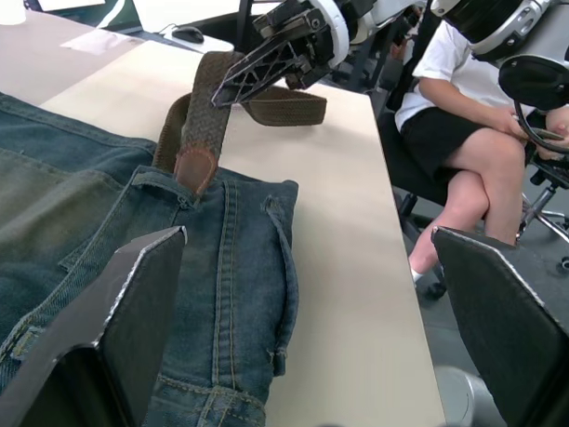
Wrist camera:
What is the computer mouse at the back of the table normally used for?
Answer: Moving a pointer on a computer
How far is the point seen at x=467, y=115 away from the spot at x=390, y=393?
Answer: About 107.6 cm.
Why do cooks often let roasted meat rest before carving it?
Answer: Resting helps the meat keep its juices, so less runs out when it is cut.
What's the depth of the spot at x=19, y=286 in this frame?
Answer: About 20.8 cm.
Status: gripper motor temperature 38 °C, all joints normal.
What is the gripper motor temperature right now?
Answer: The gripper motor temperature is 38 °C.
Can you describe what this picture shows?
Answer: A robot gripper holds a brown belt at the waist of a pair of blue jeans on a pale table, while someone sits on a chair nearby.
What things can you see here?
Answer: Jeans, a belt, robot grippers, a table, a computer mouse, a seated person
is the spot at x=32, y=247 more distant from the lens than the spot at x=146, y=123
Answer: No.
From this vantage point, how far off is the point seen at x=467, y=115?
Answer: About 109.4 cm.
